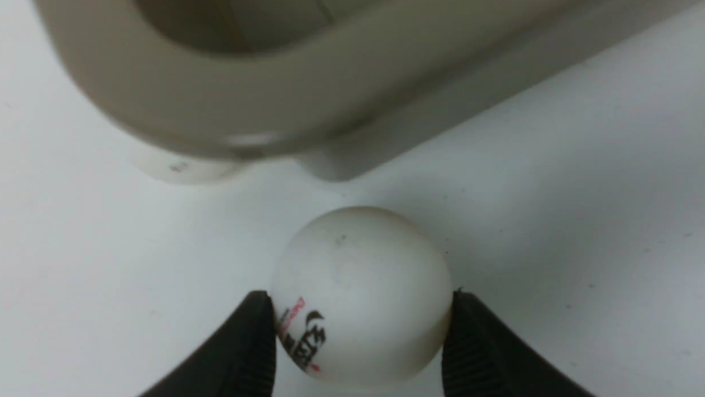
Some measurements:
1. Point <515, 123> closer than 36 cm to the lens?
yes
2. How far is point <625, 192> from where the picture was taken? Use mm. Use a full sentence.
The range from the camera to point <625, 192> is 160 mm.
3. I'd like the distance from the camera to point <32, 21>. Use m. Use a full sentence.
From the lens, point <32, 21> is about 0.20 m away.
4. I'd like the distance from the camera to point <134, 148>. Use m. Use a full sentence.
The distance between the lens and point <134, 148> is 0.16 m.
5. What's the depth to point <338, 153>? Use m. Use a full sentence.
Point <338, 153> appears at a camera distance of 0.13 m.
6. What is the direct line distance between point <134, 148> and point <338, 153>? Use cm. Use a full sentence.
The distance of point <134, 148> from point <338, 153> is about 7 cm.
